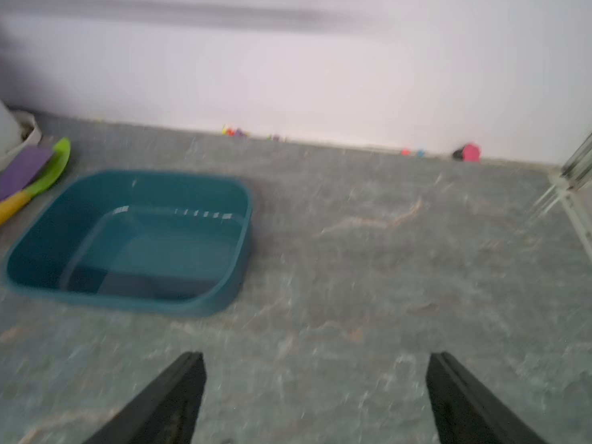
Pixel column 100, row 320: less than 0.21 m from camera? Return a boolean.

False

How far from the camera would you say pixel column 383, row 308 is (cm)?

31.7 cm.

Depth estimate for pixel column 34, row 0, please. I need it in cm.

42.3 cm.

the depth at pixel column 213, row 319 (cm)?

31.9 cm.

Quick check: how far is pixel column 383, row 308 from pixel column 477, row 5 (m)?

0.362 m.

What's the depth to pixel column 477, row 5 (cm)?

31.0 cm.

